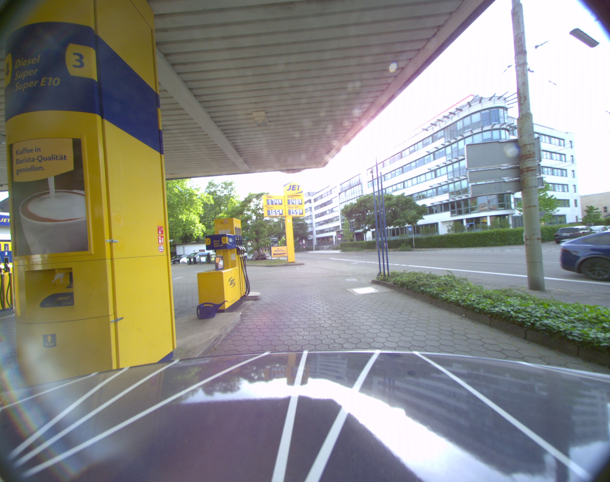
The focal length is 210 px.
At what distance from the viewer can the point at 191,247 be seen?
3618 centimetres

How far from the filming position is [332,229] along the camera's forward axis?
235 ft

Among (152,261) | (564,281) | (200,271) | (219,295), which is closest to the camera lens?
(152,261)

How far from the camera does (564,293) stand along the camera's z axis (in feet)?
20.3

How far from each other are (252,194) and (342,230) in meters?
41.2

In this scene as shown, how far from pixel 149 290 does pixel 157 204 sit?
106 cm

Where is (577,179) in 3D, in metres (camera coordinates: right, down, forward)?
(58.03, -13.63, 45.80)

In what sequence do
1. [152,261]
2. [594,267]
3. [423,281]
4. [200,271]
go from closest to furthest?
[152,261] → [423,281] → [594,267] → [200,271]

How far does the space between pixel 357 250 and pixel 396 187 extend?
57.2ft

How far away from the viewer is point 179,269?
22.8 meters

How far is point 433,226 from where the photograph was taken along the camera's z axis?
43824 millimetres

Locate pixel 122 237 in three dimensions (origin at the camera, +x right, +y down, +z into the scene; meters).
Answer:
(-1.85, -0.06, 2.16)

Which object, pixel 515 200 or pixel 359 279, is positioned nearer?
pixel 359 279

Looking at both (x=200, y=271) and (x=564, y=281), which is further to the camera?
(x=200, y=271)

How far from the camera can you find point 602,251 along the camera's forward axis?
6.78 metres

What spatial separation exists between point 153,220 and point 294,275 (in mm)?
11290

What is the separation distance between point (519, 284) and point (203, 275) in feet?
58.7

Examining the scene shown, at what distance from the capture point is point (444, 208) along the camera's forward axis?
120 feet

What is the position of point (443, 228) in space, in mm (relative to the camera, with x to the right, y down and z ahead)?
(23718, -2500, 37007)

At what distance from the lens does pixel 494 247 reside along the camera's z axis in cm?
2329

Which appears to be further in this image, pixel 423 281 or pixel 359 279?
pixel 359 279

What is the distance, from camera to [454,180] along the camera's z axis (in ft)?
113

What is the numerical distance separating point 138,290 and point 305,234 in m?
65.1
